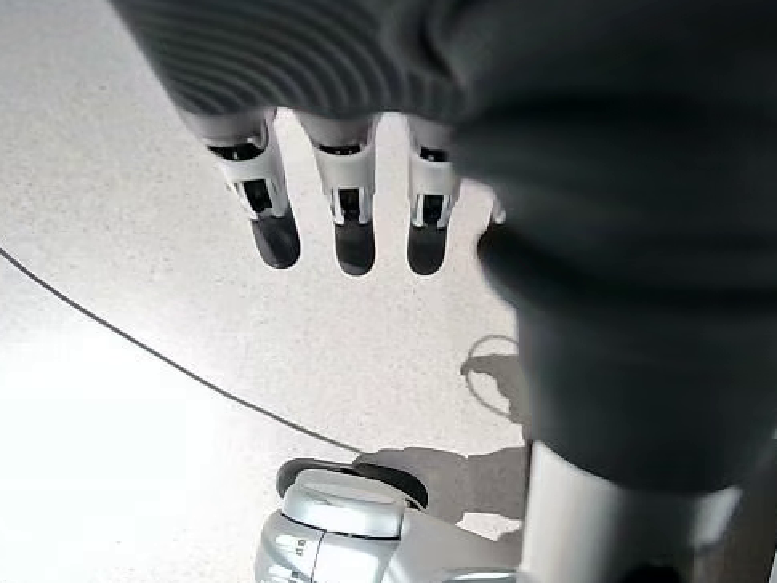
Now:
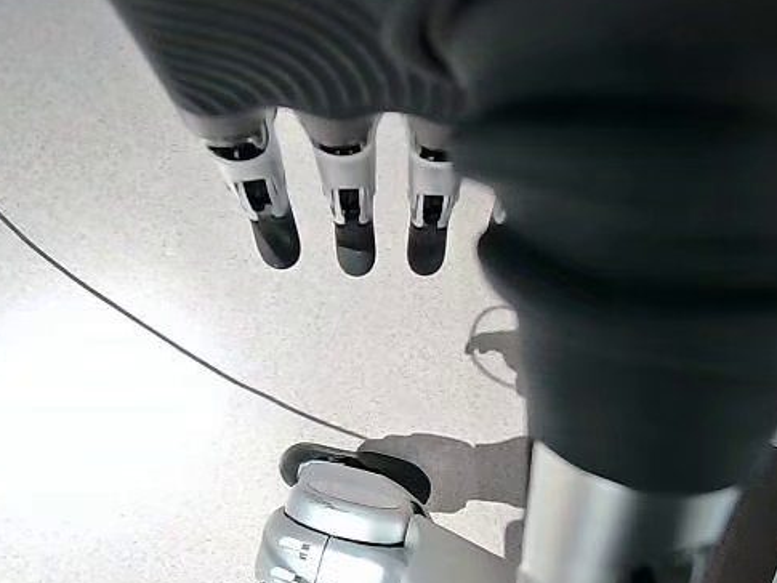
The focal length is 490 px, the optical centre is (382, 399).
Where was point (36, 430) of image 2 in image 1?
[29, 459]
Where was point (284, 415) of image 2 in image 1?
[279, 430]
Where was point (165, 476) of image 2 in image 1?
[161, 499]
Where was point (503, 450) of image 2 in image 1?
[497, 461]
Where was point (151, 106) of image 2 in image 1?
[135, 140]
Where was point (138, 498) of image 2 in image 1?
[134, 523]
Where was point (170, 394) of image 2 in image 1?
[163, 416]
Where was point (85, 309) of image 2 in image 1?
[76, 337]
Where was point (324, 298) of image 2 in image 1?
[311, 315]
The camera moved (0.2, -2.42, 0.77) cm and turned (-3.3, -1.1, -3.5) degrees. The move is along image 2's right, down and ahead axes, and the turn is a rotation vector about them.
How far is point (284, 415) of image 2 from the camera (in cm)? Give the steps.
In image 1: (279, 430)
Lens distortion: small
Corrected for the turn = (279, 430) rotated by (3.3, 1.1, 3.5) degrees = (288, 396)
Disparity in y = 396 - 415 = -19 px
Pixels from centre = 396 - 399 = -3 px
Depth = (focal length * move down - pixels from centre * move ahead) / disparity = (490 * (-2.42) - (-3) * 0.77) / (-19) = (-1185.8 - (-2.31)) / (-19) = -1183.49 / (-19) = 62.3 cm
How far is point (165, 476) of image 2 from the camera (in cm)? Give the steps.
In image 1: (161, 499)
Lens distortion: small
Corrected for the turn = (161, 499) rotated by (3.3, 1.1, 3.5) degrees = (169, 456)
Disparity in y = 456 - 476 = -20 px
Pixels from centre = 456 - 399 = 57 px
Depth = (focal length * move down - pixels from centre * move ahead) / disparity = (490 * (-2.42) - 57 * 0.77) / (-20) = (-1185.8 - 43.89) / (-20) = -1229.69 / (-20) = 61.5 cm
